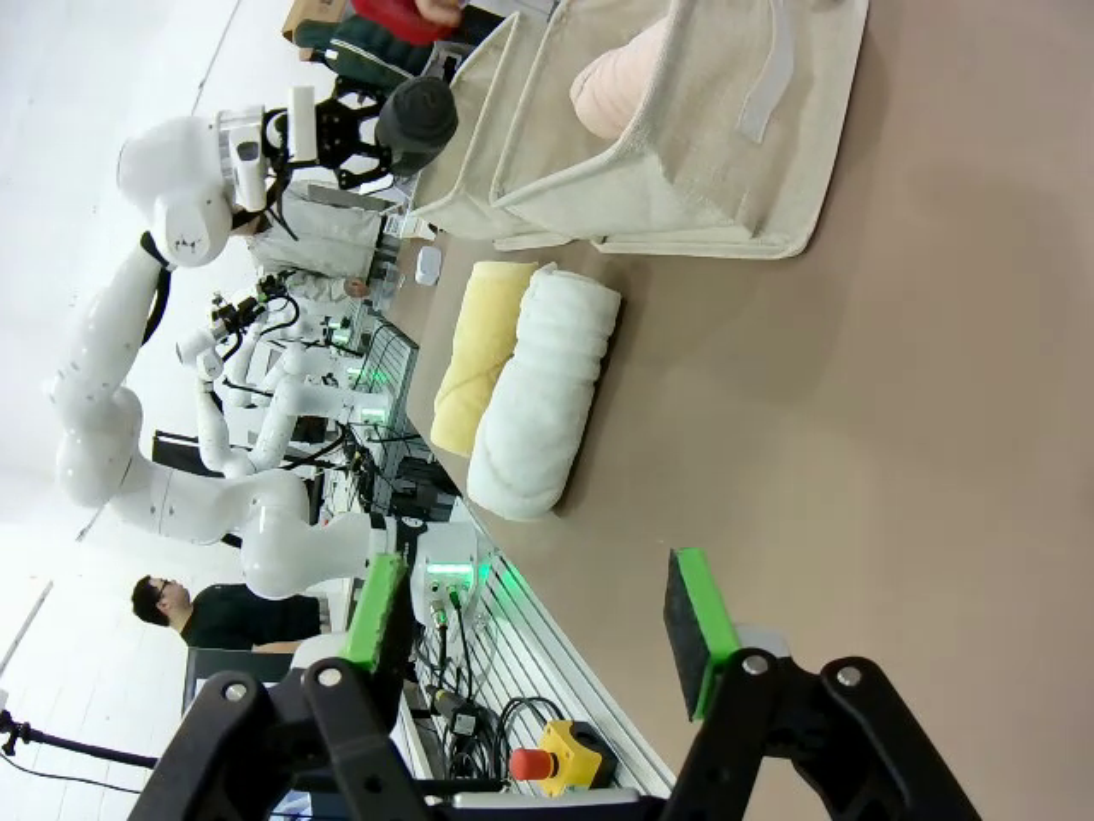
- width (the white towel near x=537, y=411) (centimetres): 7.7
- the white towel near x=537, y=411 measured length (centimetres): 20.4
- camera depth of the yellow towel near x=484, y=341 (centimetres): 64.9
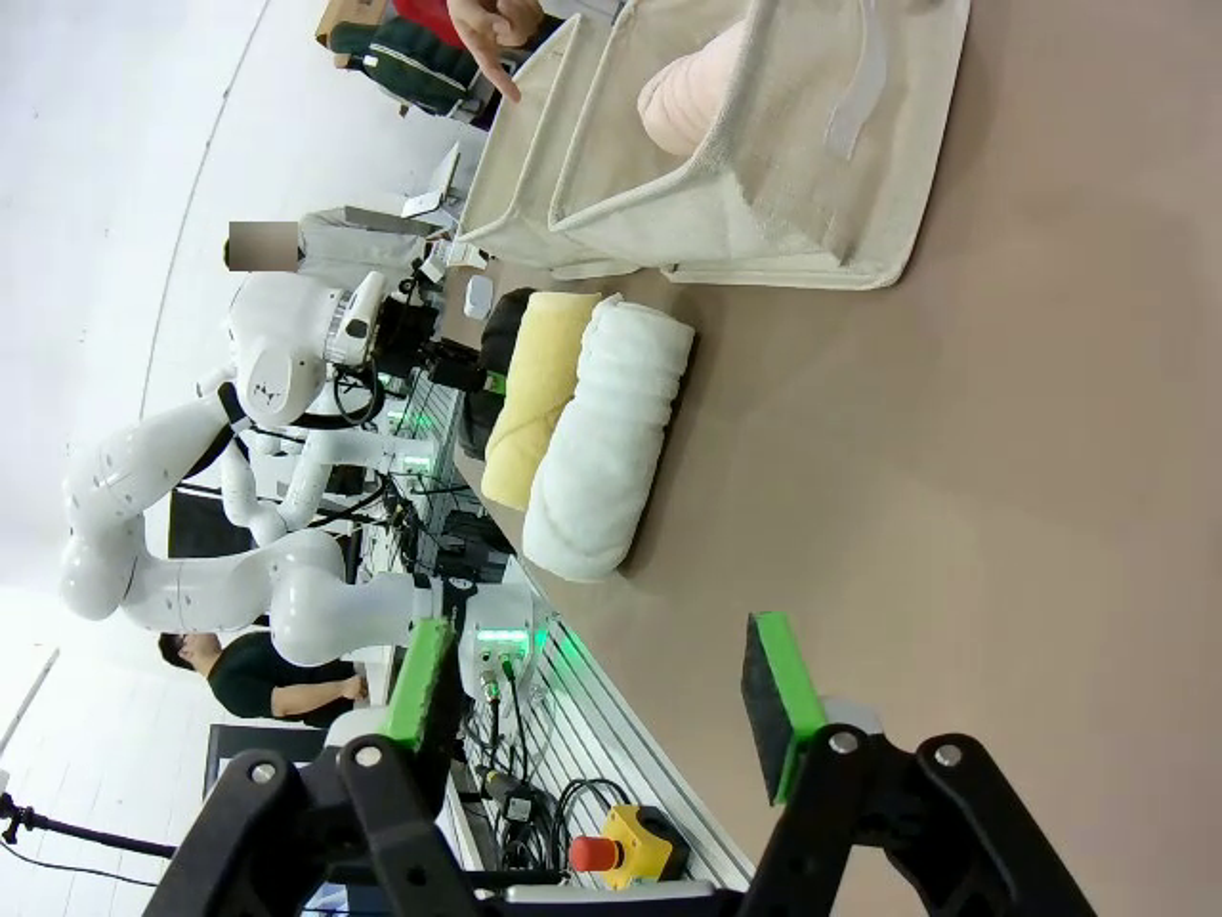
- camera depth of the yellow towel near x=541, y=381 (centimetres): 64.9
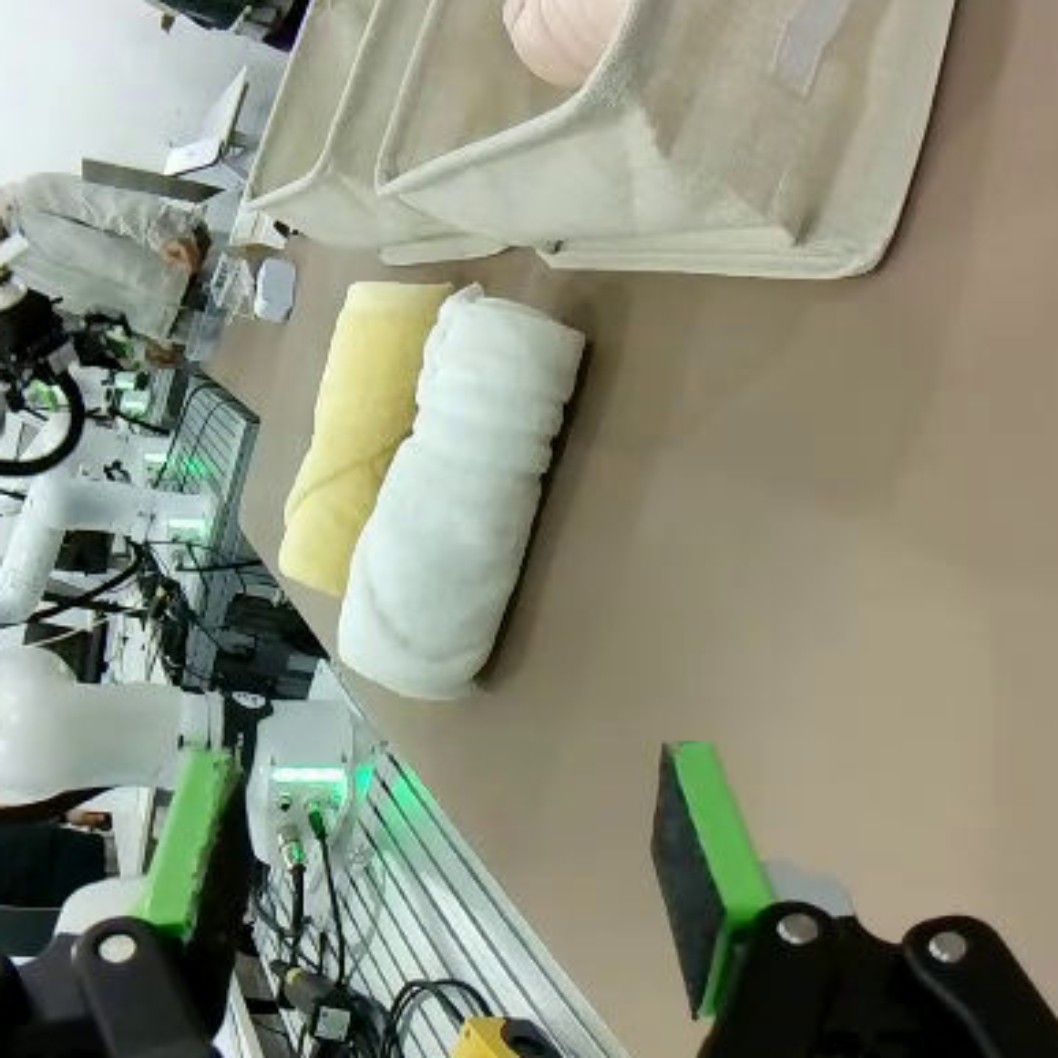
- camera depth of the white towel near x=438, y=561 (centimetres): 49.3
